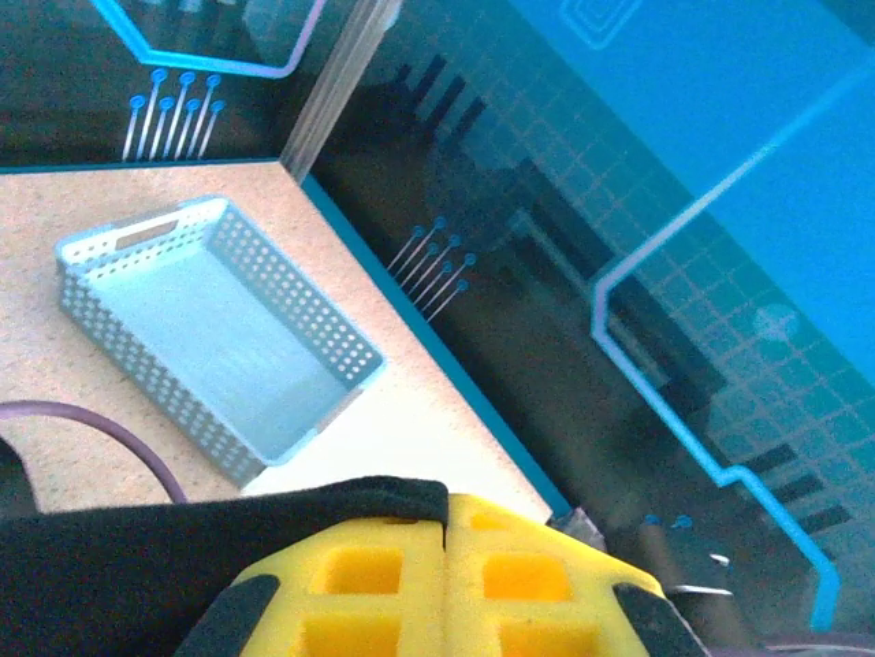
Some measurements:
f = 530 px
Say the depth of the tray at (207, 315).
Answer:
roughly 24.4 inches
